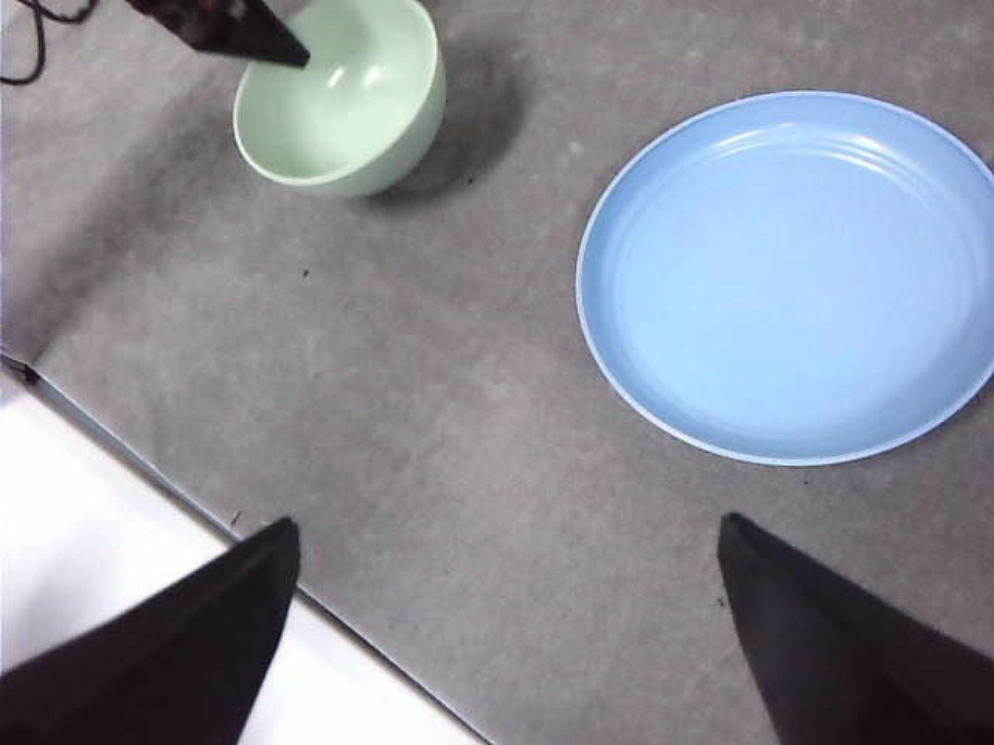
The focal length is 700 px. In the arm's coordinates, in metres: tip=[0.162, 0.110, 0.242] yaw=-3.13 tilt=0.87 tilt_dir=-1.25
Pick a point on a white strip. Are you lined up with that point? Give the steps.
White strip: pixel (109, 530)
Going straight down, the gripper lands at: (672, 642)
Gap right in the image: about -0.328 m
Gap up in the image: about 0.067 m
Image right, in the arm's axes = (cos(yaw), sin(yaw)) = (cos(-3.13), sin(-3.13)) = (-1.000, -0.012)
Image up, in the arm's axes = (-sin(yaw), cos(yaw)) = (0.012, -1.000)
Move = gap right * image right + gap up * image up = -0.328 * (-1.000, -0.012) + 0.067 * (0.012, -1.000) = (0.329, -0.063) m
Goal = tip + move = (0.162, 0.110) + (0.329, -0.063) = (0.491, 0.047) m
Distance to move = sqrt(0.329^2 + (-0.063)^2) = 0.335 m
Lined up (within 0.02 m)? 0.335 >= 0.02, so no
